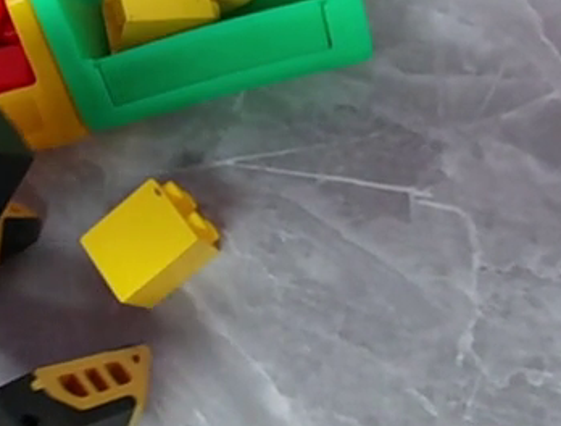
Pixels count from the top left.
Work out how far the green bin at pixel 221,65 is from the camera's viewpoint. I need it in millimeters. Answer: Roughly 259 millimeters.
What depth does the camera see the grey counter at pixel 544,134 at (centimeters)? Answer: Roughly 26.6 centimeters.
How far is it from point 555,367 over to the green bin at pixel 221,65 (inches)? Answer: Roughly 7.0 inches.
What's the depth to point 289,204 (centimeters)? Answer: Roughly 28.1 centimeters.
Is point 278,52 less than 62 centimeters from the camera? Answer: Yes.
